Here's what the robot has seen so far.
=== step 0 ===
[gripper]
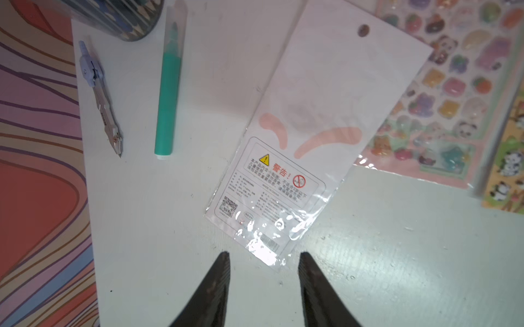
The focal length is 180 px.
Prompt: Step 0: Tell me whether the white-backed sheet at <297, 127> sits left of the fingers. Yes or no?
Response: no

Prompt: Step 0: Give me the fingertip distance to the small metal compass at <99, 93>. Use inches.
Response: ~9.8 inches

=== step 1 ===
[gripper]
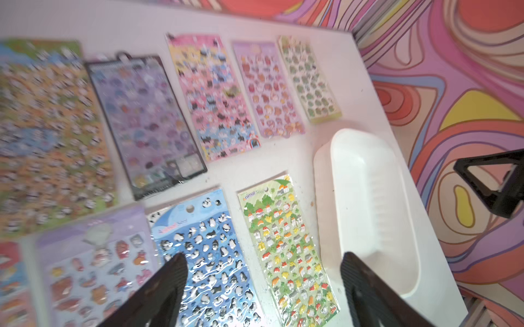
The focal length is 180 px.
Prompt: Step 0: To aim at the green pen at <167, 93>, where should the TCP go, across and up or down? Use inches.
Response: left 3.7 inches, then up 2.4 inches

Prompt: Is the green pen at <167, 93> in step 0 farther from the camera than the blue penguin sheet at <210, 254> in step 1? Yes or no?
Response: no

